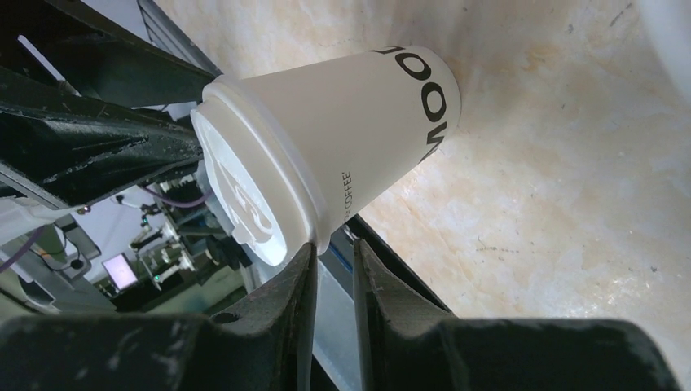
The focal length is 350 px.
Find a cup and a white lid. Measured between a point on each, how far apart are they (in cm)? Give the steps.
Cup: pixel (315, 132), depth ≈ 13.4 cm
White lid: pixel (260, 191), depth ≈ 12.8 cm
Gap across the image ≈ 3.0 cm
Depth gap = 13.4 - 12.8 = 0.6 cm
Distance = √(gap across the image² + depth gap²) = √(3.0² + 0.6²) = 3.1 cm
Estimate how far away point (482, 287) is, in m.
0.248
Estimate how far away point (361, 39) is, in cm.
22.6
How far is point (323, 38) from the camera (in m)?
0.256
